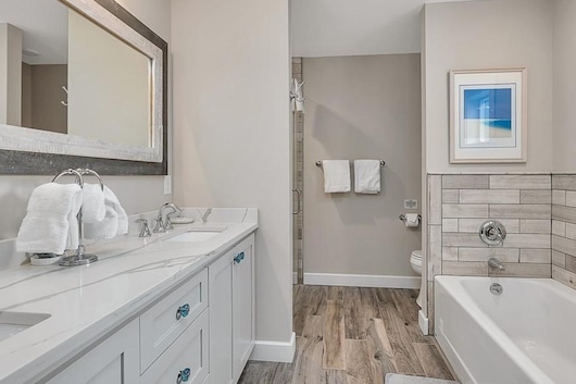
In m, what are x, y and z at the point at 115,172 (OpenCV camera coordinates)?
(-0.85, -0.09, 1.72)

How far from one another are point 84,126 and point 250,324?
1.39 meters

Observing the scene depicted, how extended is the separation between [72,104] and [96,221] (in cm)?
56

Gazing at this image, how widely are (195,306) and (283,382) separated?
3.34 ft

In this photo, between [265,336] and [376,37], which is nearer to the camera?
[265,336]

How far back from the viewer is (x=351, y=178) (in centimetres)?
367

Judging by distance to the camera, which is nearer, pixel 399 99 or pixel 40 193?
pixel 40 193

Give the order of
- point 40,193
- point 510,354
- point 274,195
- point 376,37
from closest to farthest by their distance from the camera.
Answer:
point 40,193 < point 510,354 < point 274,195 < point 376,37

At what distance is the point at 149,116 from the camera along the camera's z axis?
205 cm

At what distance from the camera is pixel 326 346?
2354 mm

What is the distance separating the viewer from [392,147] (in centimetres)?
359

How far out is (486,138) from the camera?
240 centimetres

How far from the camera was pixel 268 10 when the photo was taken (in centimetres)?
221

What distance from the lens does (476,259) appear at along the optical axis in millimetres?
2421

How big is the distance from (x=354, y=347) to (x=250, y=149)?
153cm

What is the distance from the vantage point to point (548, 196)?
2.35 metres

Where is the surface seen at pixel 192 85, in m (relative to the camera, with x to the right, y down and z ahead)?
(-0.62, -0.69, 2.28)

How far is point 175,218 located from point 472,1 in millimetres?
2577

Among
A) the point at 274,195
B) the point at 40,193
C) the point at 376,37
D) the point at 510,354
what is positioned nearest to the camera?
the point at 40,193

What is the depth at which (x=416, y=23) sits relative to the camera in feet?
9.38

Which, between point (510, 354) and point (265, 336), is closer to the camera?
point (510, 354)

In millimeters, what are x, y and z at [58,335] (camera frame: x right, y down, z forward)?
(-418, 262, 631)

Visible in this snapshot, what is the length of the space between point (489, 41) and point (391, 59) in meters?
1.27
